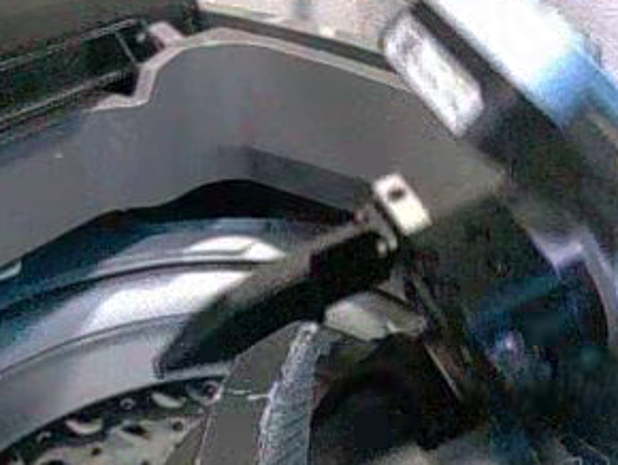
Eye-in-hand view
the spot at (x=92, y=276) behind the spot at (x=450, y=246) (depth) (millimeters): 325
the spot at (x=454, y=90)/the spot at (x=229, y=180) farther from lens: spot at (x=229, y=180)
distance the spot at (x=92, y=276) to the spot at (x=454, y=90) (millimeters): 405
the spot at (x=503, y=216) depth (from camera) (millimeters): 211
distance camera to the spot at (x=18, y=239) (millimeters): 482
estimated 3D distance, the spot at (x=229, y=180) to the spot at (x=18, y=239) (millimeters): 129
